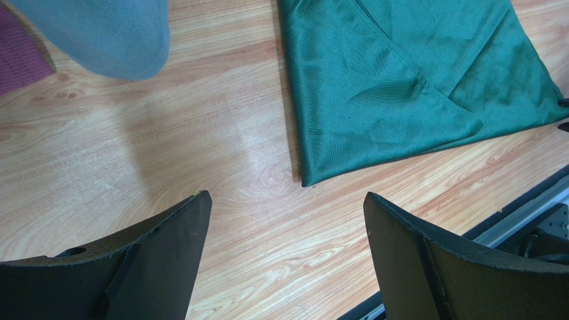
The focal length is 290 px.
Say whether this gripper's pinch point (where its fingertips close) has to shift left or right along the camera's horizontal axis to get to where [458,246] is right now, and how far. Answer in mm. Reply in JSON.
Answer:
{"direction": "right", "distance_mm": 48}

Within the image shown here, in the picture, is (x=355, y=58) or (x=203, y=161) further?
(x=355, y=58)

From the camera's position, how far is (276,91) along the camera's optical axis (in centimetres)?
23.4

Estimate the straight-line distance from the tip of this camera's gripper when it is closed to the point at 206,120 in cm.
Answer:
10.2

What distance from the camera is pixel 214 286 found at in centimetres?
23.5

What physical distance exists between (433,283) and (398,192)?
239 mm

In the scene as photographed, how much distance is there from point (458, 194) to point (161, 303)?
1.166 feet

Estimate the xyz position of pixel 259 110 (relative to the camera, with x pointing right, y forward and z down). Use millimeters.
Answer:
(-23, 231, -41)

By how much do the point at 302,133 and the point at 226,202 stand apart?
0.278 feet

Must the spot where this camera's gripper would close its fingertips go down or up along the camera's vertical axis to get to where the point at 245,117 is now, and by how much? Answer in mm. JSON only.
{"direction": "up", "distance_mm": 55}

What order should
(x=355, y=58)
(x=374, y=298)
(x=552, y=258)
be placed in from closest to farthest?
(x=355, y=58) → (x=374, y=298) → (x=552, y=258)

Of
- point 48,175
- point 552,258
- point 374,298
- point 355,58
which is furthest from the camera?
point 552,258

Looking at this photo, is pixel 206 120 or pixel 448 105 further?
pixel 448 105

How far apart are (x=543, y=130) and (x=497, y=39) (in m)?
0.167

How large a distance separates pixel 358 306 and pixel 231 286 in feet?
0.477

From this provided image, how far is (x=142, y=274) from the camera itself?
8.0 cm

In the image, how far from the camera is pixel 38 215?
18.0cm

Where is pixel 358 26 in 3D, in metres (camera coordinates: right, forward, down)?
(0.063, 0.256, -0.121)

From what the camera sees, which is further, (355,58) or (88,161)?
(355,58)

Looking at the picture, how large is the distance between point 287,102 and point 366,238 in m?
0.161

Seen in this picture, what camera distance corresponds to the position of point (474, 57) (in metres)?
0.323

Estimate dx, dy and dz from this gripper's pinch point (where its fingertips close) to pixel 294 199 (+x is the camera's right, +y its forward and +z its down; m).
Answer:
(0.006, 0.106, 0.013)

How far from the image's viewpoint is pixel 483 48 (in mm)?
327

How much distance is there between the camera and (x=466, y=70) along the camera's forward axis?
0.320 metres

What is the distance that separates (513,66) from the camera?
35.2 cm

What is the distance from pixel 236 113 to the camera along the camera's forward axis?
0.223 meters

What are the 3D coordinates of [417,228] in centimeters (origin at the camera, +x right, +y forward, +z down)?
(4.3, 9.5, 2.2)
